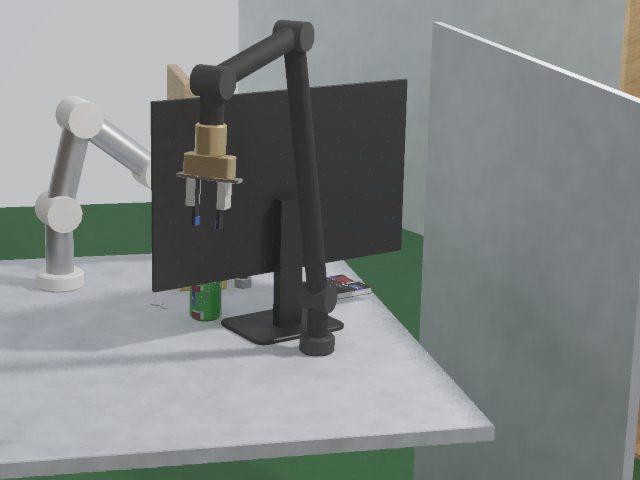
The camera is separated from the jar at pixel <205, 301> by three hundred three centimetres.
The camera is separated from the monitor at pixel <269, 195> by two hundred ninety-three centimetres.
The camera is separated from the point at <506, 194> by three hundred twelve centimetres.
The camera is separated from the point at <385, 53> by seven hundred thirty-eight centimetres.
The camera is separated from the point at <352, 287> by three hundred twenty-five centimetres.
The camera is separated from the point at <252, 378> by two hundred seventy-three centimetres.
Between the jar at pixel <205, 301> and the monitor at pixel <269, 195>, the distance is twenty-eight centimetres.
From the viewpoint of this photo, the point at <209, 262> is two hundred eighty-eight centimetres away.
